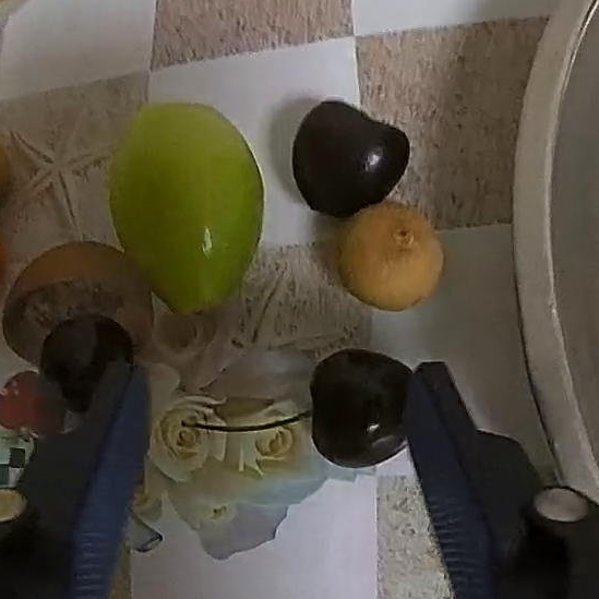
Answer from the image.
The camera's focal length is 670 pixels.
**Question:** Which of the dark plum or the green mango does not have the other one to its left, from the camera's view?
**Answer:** the green mango

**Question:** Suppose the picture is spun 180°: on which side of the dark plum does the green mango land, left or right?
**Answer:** right

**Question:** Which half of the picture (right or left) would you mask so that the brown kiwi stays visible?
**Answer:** right

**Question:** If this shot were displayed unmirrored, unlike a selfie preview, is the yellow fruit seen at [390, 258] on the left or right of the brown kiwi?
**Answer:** right

